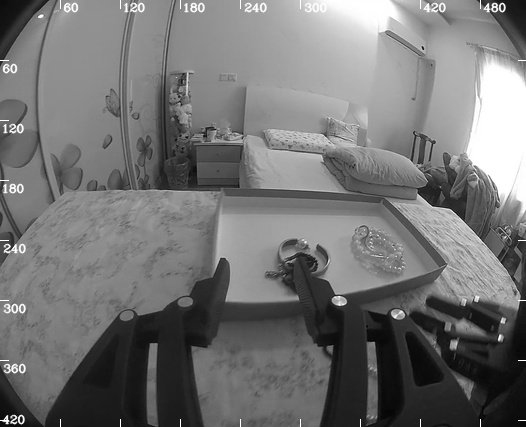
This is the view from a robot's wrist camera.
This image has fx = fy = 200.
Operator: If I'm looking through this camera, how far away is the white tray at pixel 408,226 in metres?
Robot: Around 0.292 m
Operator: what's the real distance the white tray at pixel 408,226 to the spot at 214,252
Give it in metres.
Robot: Around 0.322 m
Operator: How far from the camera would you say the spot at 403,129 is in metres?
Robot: Around 2.214 m
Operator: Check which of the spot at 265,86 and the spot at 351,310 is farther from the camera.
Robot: The spot at 265,86
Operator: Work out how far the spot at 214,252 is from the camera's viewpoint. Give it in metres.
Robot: Around 0.210 m
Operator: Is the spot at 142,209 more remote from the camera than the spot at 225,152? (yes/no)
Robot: No
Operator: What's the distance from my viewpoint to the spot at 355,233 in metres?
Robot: Around 0.283 m
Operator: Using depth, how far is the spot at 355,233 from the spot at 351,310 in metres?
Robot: Around 0.240 m
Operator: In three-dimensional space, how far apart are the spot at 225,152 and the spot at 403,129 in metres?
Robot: Around 2.524 m
